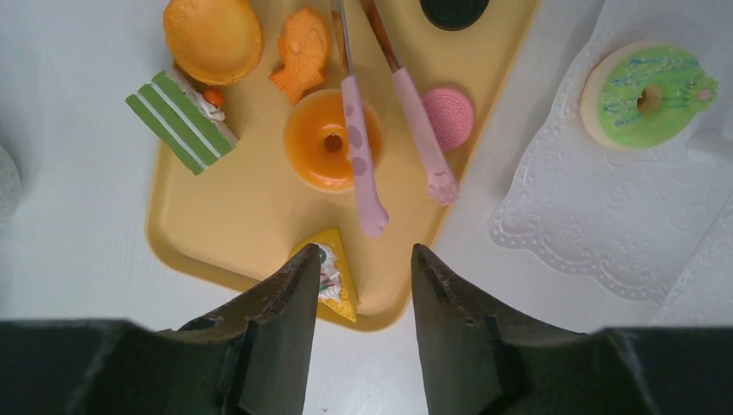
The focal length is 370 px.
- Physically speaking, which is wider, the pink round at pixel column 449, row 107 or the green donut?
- The green donut
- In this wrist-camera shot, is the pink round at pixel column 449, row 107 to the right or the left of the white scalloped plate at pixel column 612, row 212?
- Left
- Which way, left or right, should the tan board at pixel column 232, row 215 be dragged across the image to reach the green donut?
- Right
